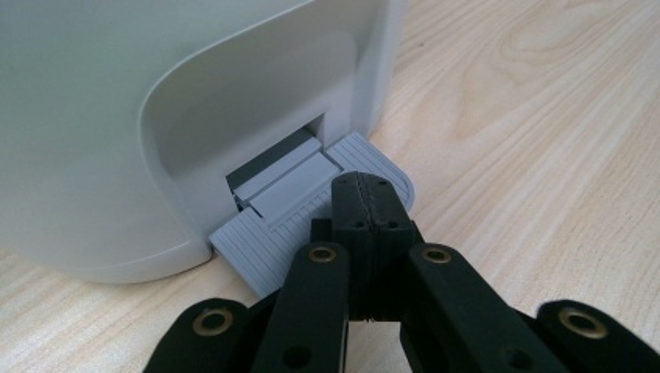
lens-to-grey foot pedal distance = 4.3 inches
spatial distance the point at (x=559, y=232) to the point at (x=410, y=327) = 3.5 inches
